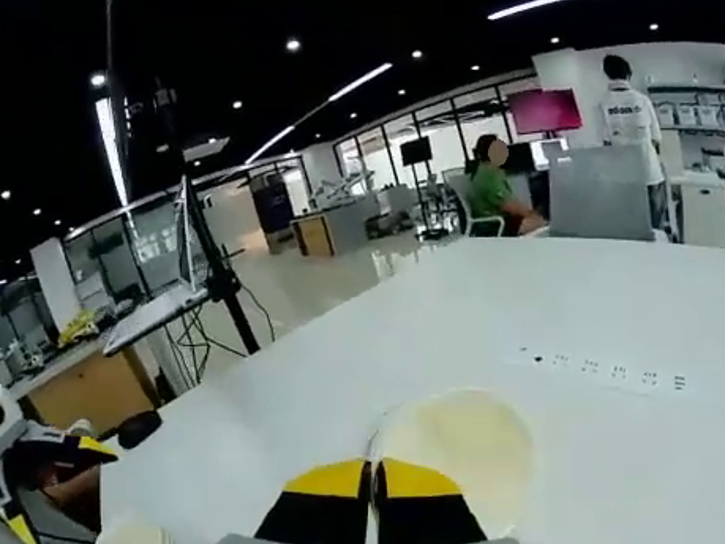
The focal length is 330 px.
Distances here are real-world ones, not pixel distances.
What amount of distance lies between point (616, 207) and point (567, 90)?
1814 millimetres

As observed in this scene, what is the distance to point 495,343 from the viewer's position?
0.462 meters

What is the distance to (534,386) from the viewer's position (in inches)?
13.58

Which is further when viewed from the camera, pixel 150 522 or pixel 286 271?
pixel 286 271

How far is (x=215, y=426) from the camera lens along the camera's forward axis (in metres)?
0.437

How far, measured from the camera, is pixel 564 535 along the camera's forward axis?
15.9 centimetres

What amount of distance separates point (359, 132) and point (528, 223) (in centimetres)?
422.5

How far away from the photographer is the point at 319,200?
5526 mm

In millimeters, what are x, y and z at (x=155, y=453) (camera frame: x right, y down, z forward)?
(-329, 275, 391)

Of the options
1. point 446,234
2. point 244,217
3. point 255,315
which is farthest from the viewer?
point 244,217

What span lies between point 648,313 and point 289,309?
3.248 metres

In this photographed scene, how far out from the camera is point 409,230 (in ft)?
17.684

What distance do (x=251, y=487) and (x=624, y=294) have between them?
652 mm

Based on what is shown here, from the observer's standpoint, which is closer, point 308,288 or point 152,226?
point 308,288

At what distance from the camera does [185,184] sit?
2.004 feet

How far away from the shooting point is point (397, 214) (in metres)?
5.350

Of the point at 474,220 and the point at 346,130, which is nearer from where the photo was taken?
the point at 474,220

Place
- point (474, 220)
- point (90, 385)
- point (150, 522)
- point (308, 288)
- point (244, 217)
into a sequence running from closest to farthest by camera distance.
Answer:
1. point (150, 522)
2. point (90, 385)
3. point (474, 220)
4. point (308, 288)
5. point (244, 217)

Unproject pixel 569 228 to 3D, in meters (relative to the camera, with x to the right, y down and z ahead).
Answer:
(0.875, -0.201, 1.212)

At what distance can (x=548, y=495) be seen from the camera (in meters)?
0.202

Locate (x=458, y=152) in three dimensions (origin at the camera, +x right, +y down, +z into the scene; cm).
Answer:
(159.4, -202.4, 517.4)

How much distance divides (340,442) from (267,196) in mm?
5525

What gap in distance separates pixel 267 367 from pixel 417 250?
3816mm
